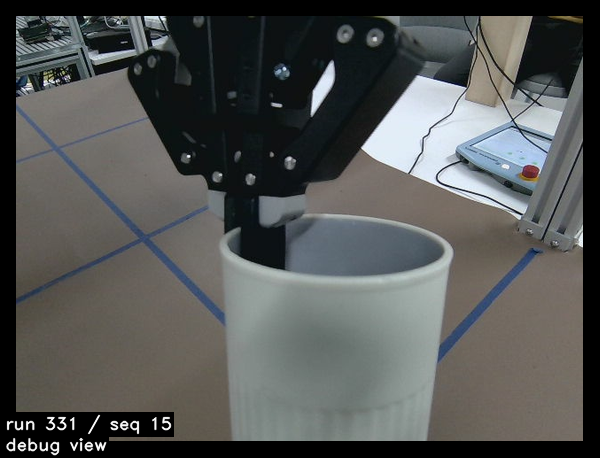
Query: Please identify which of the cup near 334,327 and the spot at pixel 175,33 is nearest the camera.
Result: the cup near 334,327
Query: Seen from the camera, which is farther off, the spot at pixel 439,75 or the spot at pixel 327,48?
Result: the spot at pixel 439,75
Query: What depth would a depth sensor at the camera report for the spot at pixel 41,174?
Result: approx. 29.6 in
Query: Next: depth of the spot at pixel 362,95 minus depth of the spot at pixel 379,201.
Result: approx. -19.6 in
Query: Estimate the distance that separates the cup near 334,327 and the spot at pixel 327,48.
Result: approx. 3.9 in
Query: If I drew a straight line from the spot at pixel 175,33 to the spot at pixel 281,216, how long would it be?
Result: approx. 3.5 in
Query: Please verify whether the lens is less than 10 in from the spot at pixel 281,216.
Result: yep
